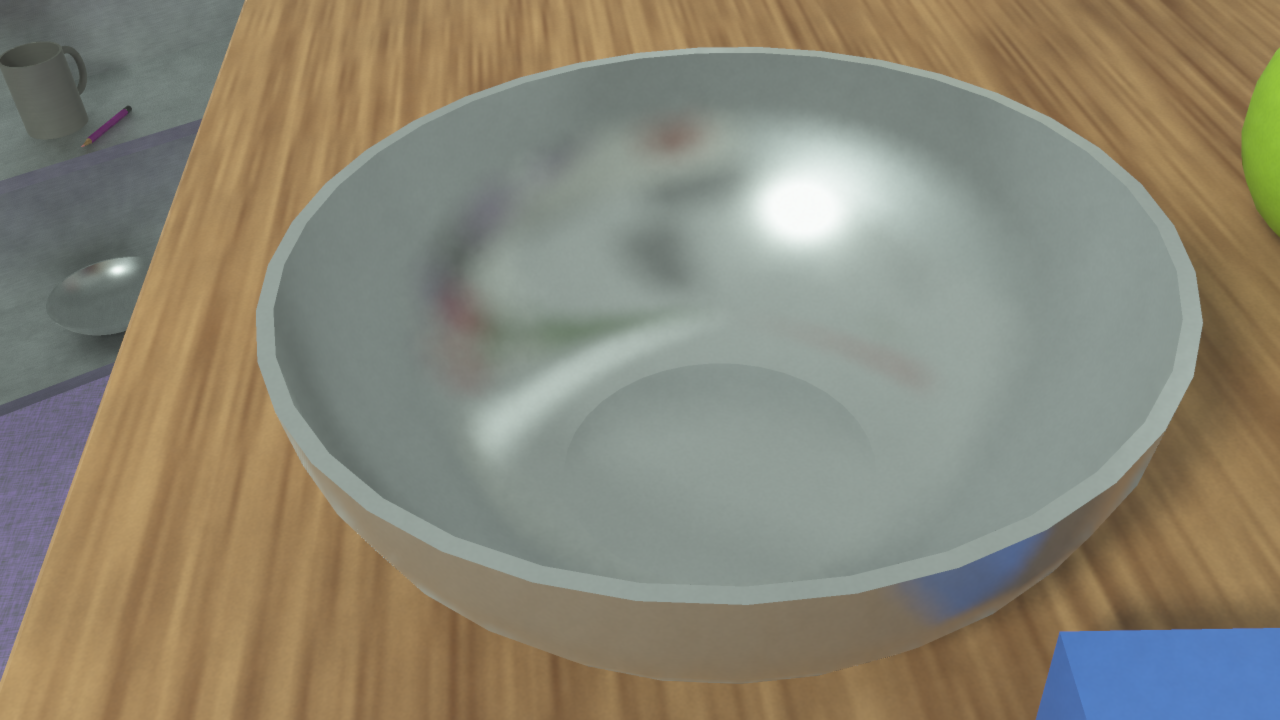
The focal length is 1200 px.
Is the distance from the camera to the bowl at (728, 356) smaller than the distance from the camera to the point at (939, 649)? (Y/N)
N

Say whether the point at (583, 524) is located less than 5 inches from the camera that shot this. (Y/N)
N

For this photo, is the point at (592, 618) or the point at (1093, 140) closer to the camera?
the point at (592, 618)

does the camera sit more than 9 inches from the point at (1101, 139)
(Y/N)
Y

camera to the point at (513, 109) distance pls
10.7 inches

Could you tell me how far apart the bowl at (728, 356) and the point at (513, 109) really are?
2.9 inches

